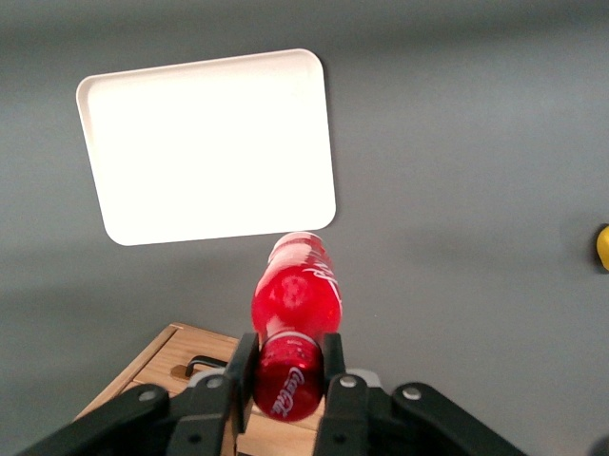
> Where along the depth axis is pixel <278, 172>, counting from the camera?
The distance between the lens and pixel <278, 172> is 567 mm.
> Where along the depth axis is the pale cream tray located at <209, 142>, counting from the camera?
The distance between the lens and the pale cream tray located at <209, 142> is 563 mm.
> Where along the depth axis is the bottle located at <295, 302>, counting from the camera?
The distance between the lens and the bottle located at <295, 302> is 178 mm.
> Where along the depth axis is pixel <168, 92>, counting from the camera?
The distance between the lens and pixel <168, 92> is 550 mm.
